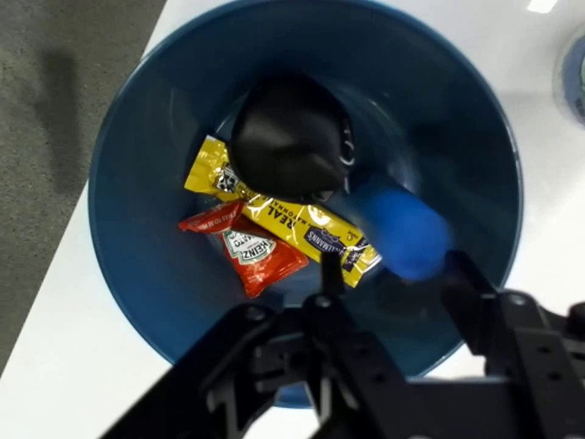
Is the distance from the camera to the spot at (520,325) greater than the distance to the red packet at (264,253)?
No.
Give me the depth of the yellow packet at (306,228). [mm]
The camera is 237 millimetres from the yellow packet at (306,228).
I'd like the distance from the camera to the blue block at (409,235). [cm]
It's 17.2 centimetres away.
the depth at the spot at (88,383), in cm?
29.3 centimetres.
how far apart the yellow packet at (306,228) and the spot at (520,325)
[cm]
14.1 centimetres
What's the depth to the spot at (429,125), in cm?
I'd say 20.5 centimetres.
